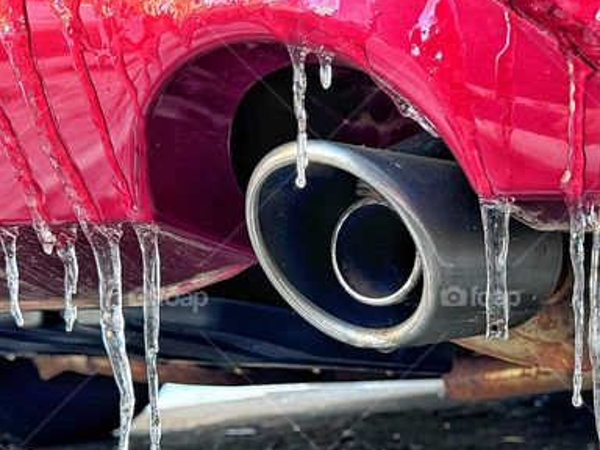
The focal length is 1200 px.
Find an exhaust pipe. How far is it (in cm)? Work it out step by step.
Location: (388, 247)
Edges: (247, 203), (547, 294)
Size in the image = √((547 - 247)² + (294 - 203)²) = 313 px
Physical size ≈ 12.7 cm
Distance = focal length · physical size / size in the image = 1200 · 12.7 / 313 = 48.7 cm
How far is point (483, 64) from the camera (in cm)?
40.0
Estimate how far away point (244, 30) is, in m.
0.421
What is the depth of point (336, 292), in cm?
50.0
